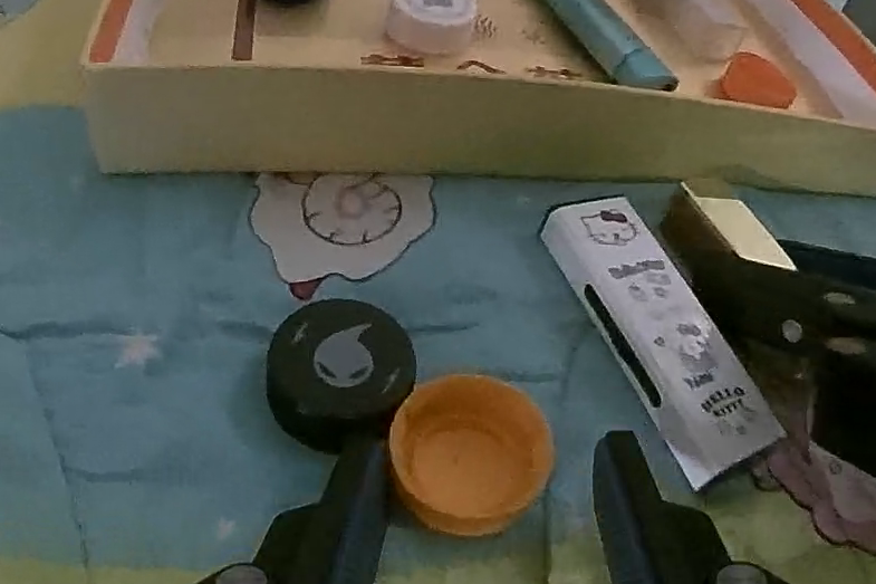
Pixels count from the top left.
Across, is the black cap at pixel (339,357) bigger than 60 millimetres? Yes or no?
No.
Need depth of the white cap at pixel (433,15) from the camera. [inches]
8.3
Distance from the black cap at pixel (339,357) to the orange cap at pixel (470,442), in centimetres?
3.0
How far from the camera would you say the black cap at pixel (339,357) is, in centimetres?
12.8
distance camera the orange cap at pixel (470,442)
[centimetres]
12.8
